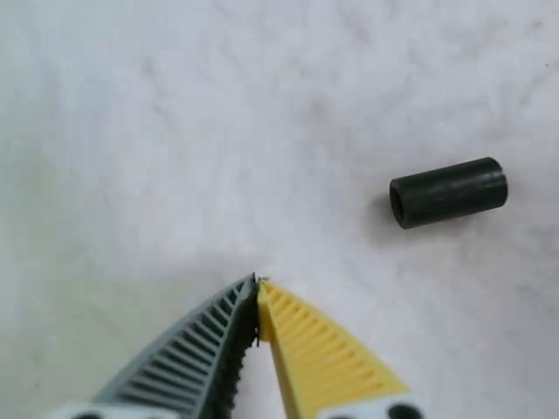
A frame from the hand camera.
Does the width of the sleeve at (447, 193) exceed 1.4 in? Nope
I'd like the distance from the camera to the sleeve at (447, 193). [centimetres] 13.1 cm from the camera.
